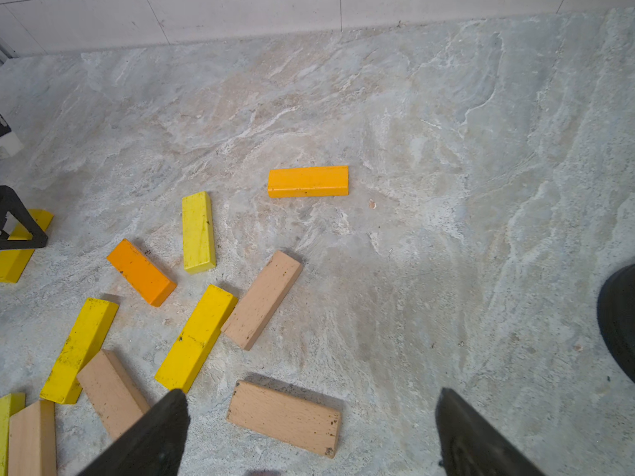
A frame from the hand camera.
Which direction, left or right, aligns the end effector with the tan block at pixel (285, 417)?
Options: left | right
left
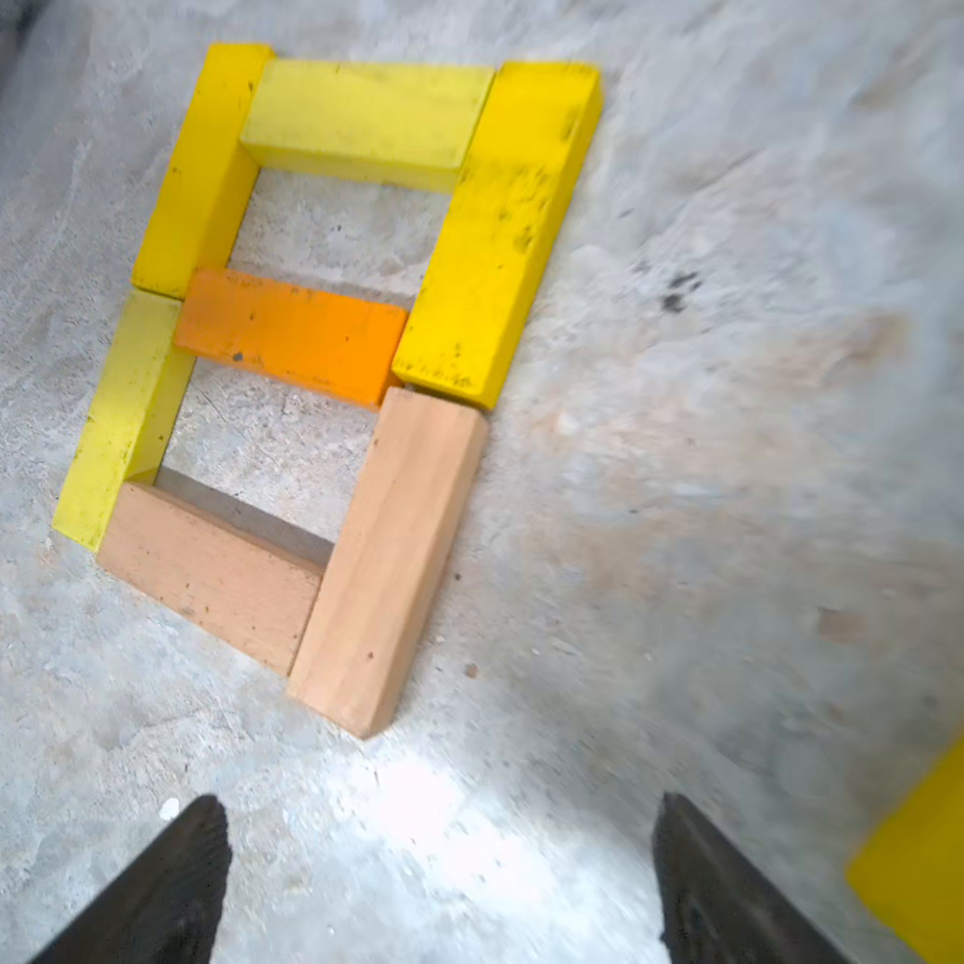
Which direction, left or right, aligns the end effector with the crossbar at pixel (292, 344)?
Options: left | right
left
